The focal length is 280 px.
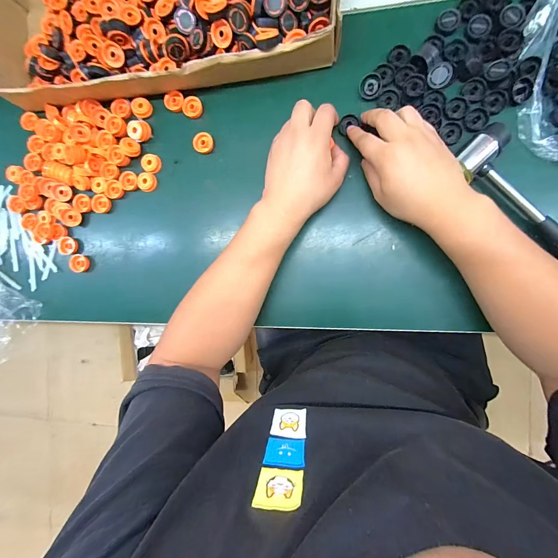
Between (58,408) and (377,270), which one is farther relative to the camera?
(58,408)

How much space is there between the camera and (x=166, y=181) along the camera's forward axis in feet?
1.296

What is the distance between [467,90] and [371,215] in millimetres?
181

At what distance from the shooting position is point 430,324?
36.4 centimetres

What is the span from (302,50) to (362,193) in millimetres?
171

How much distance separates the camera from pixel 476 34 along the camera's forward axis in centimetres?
32.3

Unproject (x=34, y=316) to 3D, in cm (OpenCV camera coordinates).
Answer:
(-37.3, 5.7, 43.0)

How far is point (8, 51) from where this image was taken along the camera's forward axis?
0.387 metres

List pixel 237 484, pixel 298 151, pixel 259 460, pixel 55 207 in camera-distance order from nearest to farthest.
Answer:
pixel 237 484 → pixel 259 460 → pixel 298 151 → pixel 55 207

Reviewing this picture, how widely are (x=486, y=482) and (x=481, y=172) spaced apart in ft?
0.996

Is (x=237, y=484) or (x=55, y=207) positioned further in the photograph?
(x=55, y=207)

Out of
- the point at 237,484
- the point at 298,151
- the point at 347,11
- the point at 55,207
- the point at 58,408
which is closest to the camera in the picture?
the point at 237,484

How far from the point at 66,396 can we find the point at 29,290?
1246 millimetres

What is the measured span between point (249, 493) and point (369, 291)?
0.865 ft

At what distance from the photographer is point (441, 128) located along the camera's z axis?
0.337 meters

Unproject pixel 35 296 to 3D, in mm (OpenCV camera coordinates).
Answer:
(-371, 27, 430)

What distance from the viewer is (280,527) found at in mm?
188

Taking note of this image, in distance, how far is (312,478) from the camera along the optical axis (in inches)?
8.92

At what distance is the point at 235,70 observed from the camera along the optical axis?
0.331m

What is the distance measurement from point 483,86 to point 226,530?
49.7 centimetres

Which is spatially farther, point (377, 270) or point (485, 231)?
point (377, 270)

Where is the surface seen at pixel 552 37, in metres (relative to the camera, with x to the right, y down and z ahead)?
(0.301, -0.266, 0.310)

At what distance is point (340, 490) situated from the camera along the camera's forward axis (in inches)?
8.34
